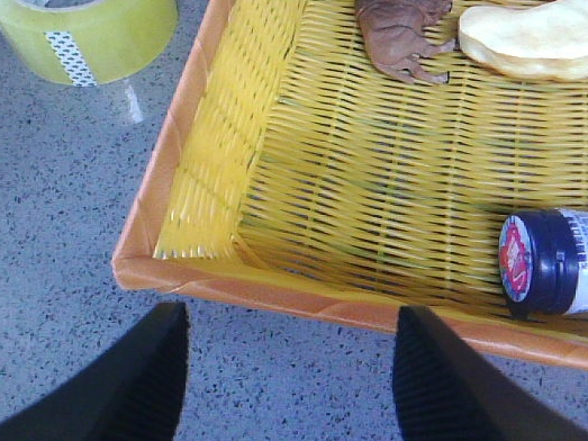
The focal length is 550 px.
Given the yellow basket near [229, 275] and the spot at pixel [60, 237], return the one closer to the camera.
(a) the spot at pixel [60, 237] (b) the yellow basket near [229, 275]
b
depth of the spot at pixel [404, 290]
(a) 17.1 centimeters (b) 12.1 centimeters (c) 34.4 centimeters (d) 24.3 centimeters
d
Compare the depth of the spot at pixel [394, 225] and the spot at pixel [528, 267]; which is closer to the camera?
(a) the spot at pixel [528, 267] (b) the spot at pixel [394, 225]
a
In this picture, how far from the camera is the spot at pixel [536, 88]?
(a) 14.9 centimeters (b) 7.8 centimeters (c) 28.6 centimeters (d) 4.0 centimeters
c
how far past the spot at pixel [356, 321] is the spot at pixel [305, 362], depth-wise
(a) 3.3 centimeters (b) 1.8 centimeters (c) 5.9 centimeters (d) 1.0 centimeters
c
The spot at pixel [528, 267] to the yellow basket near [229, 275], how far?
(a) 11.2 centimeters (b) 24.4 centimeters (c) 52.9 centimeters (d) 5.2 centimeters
a
